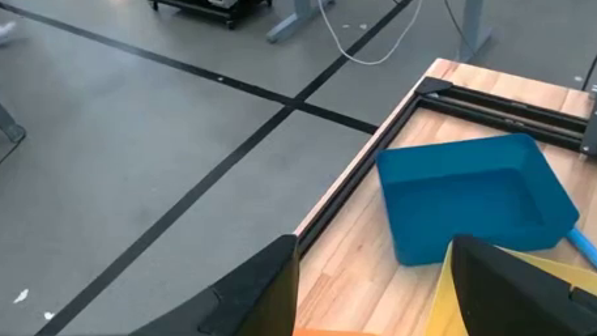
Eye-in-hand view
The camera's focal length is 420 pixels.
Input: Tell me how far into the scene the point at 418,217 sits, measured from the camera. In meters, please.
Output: Looks like 0.651 m.
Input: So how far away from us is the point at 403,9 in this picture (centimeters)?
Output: 306.7 cm from the camera.
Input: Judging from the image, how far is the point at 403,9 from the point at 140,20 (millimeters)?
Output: 2029 mm or so.
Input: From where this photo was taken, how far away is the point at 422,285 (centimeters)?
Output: About 56.6 cm from the camera.
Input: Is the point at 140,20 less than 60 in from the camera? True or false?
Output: False
